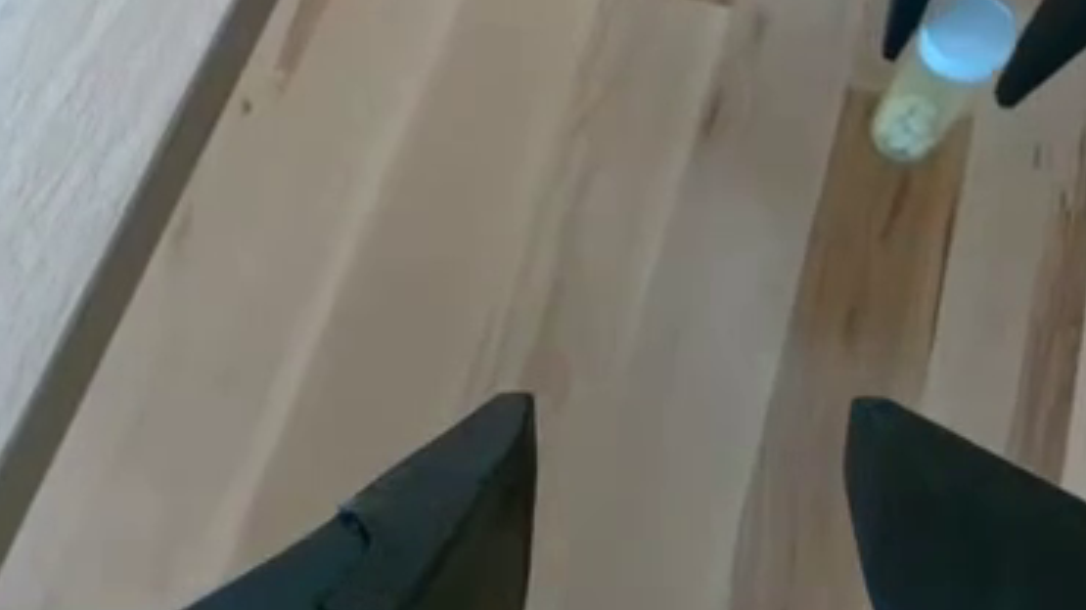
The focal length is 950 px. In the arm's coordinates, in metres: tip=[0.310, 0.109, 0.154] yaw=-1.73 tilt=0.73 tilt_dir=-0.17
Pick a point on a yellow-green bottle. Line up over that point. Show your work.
Yellow-green bottle: pixel (958, 51)
Where the gripper would land: (656, 568)
Offset right in the picture: about 0.083 m
Offset up in the picture: about 0.131 m
Picture right, in the arm's axes = (cos(yaw), sin(yaw)) = (cos(-1.73), sin(-1.73)) = (-0.159, -0.987)
Picture up, in the arm's axes = (-sin(yaw), cos(yaw)) = (0.987, -0.159)
Move = offset right * picture right + offset up * picture up = 0.083 * (-0.159, -0.987) + 0.131 * (0.987, -0.159) = (0.116, -0.103) m
Target = tip + move = (0.310, 0.109) + (0.116, -0.103) = (0.426, 0.006) m
Length of the move = sqrt(0.116^2 + (-0.103)^2) = 0.155 m
Lined up before moving (within 0.02 m)? 0.155 >= 0.02, so no
